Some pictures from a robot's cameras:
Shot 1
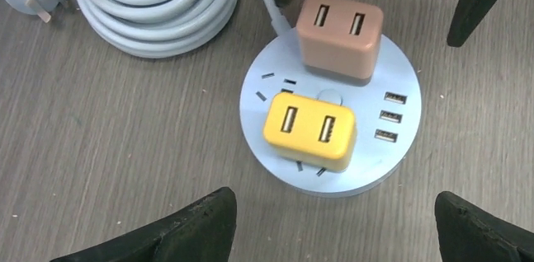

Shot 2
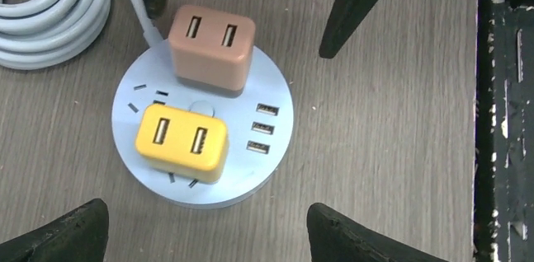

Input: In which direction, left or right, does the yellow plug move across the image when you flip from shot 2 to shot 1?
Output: Right.
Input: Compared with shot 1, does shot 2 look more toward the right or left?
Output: Right.
